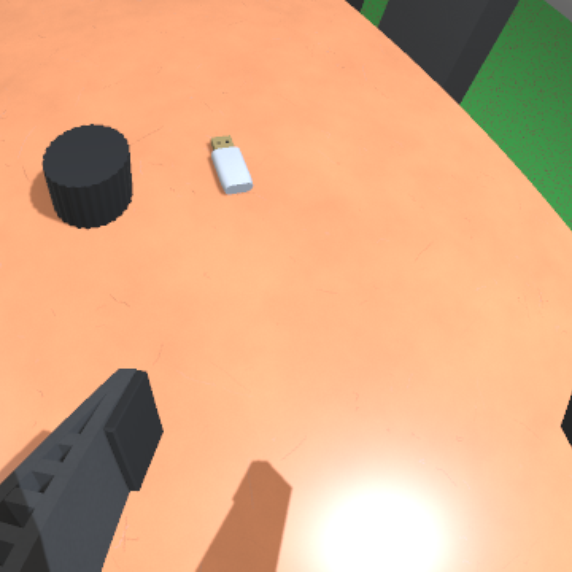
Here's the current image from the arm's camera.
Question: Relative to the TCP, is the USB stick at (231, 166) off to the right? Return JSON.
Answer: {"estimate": false}

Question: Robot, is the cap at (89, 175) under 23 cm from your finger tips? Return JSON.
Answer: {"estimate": true}

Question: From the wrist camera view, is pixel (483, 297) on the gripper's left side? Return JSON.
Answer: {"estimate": false}

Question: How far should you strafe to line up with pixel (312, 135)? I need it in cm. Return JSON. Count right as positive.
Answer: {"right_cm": -2.3}

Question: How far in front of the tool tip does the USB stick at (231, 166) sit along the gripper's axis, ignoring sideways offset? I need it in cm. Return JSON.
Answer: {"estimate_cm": 18.1}

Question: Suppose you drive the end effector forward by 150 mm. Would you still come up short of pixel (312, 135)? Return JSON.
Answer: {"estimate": true}

